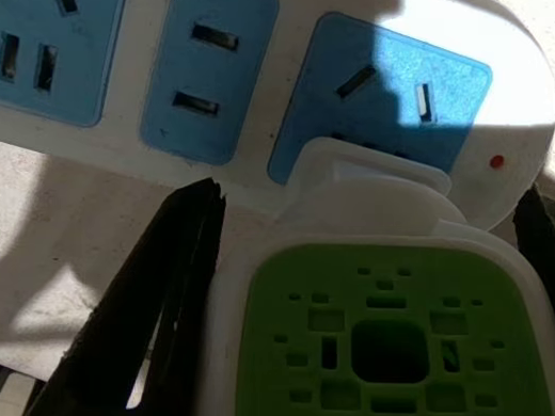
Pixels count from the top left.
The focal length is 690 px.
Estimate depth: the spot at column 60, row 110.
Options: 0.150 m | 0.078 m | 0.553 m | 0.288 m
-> 0.150 m
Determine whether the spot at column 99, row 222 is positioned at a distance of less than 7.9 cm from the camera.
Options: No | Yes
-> No
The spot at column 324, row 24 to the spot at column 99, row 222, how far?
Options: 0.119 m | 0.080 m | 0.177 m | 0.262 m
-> 0.080 m
